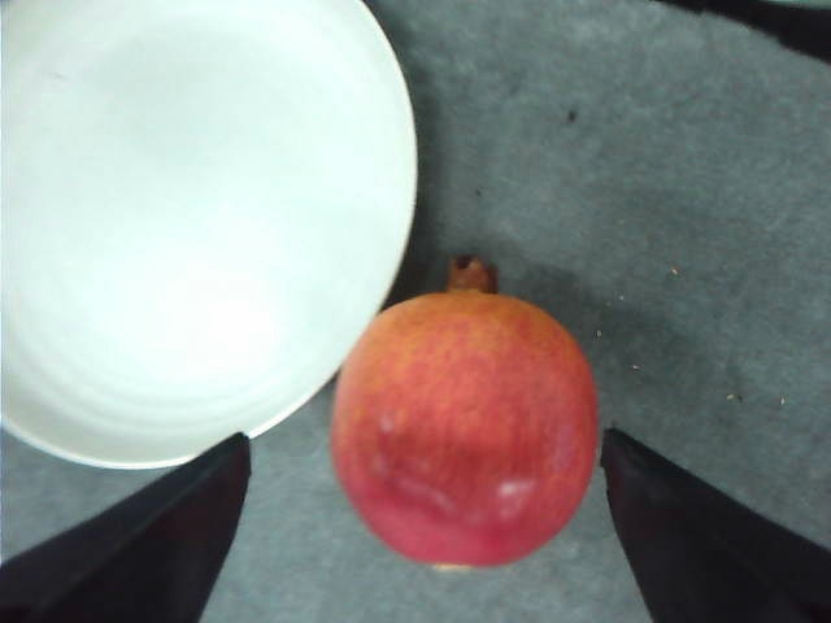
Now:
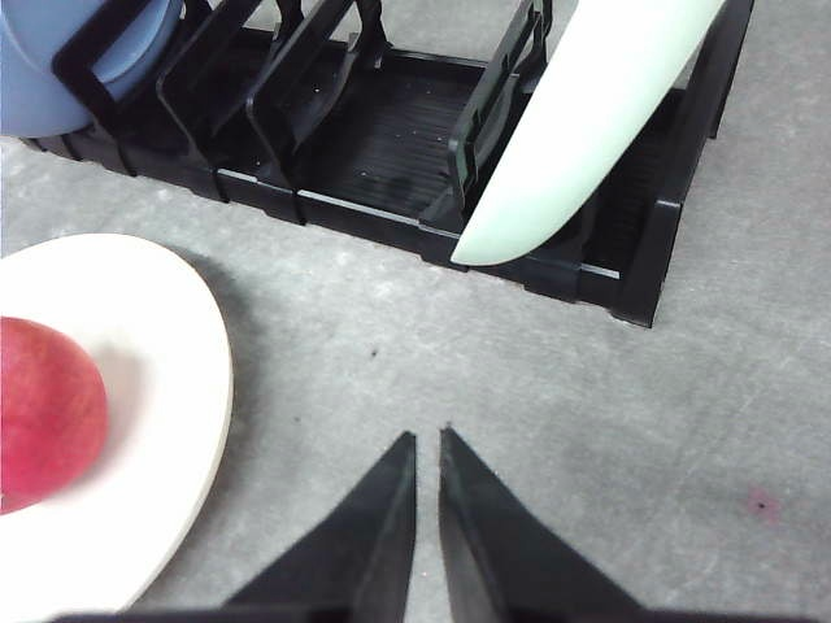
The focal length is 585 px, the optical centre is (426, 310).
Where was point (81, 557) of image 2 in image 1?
[245, 326]
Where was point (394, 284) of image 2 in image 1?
[598, 25]
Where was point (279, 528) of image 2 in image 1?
hidden
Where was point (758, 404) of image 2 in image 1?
out of view
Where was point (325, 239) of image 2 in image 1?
out of view
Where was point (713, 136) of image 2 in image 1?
out of view
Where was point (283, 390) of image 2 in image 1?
[457, 155]
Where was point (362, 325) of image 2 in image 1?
[556, 78]
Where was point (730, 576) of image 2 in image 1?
out of view
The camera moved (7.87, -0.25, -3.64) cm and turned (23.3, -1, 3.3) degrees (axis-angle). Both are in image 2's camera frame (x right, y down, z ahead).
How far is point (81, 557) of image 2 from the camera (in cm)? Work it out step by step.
Match in image 1: (245, 326)
Lens distortion: small
With the camera's turn undone = (245, 326) rotated by (-23.3, 1, -3.3) degrees = (247, 592)
Disparity in x = 247 - 81 = 166 px
Pixels from centre = 247 - 426 = -179 px
Depth = (focal length * move right - pixels from centre * move ahead) / disparity = (585 * 7.87 - (-179) * (-3.64)) / 166 = (4603.95 - 651.56) / 166 = 3952.39 / 166 = 23.8 cm
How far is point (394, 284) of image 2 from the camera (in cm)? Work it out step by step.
Match in image 1: (598, 25)
Lens distortion: small
With the camera's turn undone = (598, 25) rotated by (-23.3, 1, -3.3) degrees = (582, 273)
Disparity in x = 582 - 394 = 188 px
Pixels from centre = 582 - 426 = 156 px
Depth = (focal length * move right - pixels from centre * move ahead) / disparity = (585 * 7.87 - 156 * (-3.64)) / 188 = (4603.95 - (-567.84)) / 188 = 5171.79 / 188 = 27.5 cm
